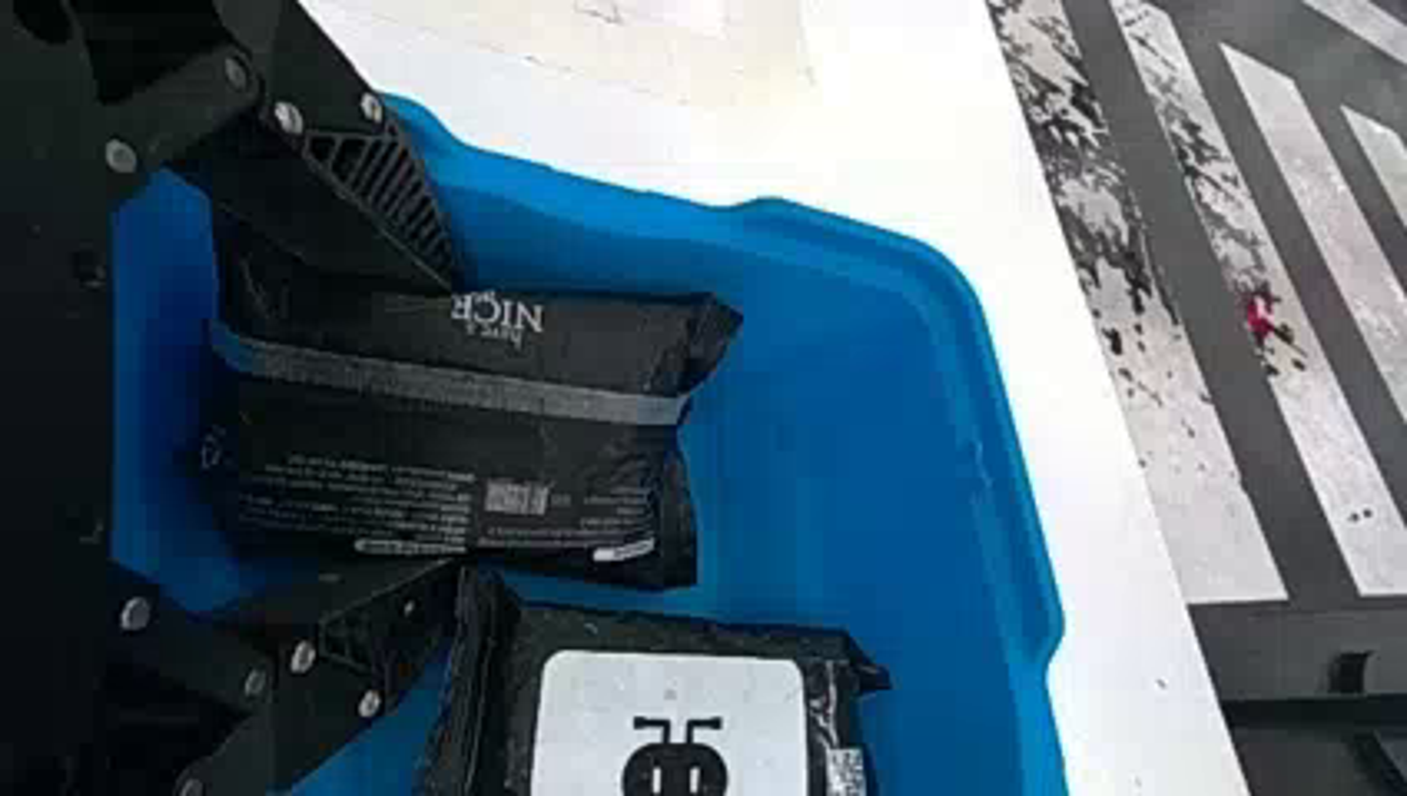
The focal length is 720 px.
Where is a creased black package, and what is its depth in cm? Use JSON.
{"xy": [602, 704], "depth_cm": 16.5}
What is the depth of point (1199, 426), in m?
1.786
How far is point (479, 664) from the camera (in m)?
0.168
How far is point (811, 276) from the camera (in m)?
0.211
